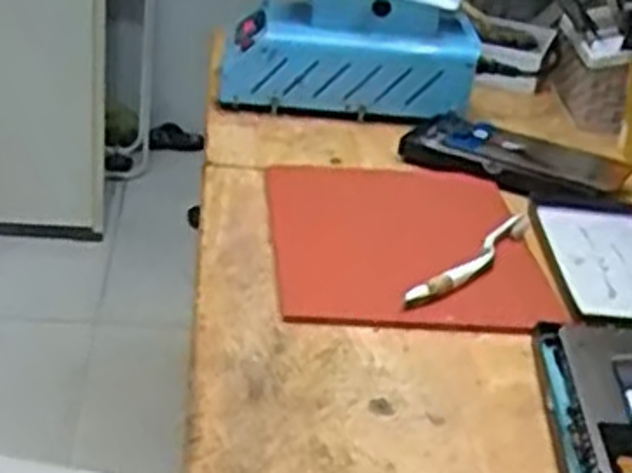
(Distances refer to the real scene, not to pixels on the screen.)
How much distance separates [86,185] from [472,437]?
1.401 meters

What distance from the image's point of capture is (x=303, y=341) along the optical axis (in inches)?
26.78

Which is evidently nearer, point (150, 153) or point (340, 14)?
point (340, 14)

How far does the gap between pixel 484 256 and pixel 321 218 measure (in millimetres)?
152

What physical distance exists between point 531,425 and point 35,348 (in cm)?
143.0

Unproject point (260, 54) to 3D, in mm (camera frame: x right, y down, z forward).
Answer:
(-49, -160, 945)

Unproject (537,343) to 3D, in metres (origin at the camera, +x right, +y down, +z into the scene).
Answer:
(0.142, 0.069, 0.698)

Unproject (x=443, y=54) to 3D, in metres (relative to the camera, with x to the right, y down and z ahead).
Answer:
(0.112, -0.161, 0.964)

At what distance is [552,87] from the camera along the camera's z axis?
3.581ft

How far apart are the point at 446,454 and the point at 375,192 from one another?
328mm

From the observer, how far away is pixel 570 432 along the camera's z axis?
0.615 m

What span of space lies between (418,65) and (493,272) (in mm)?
272

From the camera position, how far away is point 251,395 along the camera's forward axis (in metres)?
0.623

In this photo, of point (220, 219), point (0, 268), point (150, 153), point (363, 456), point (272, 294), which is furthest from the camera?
point (150, 153)

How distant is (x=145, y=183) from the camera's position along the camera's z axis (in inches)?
82.21

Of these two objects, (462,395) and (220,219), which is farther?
(220,219)

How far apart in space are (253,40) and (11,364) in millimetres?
1149

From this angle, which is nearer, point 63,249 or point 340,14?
point 340,14

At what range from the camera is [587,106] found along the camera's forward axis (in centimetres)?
101.0

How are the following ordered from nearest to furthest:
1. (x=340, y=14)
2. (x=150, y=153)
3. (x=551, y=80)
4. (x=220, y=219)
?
(x=220, y=219) → (x=340, y=14) → (x=551, y=80) → (x=150, y=153)

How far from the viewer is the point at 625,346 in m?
0.684

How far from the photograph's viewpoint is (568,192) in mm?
882

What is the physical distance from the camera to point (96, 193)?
1955 mm
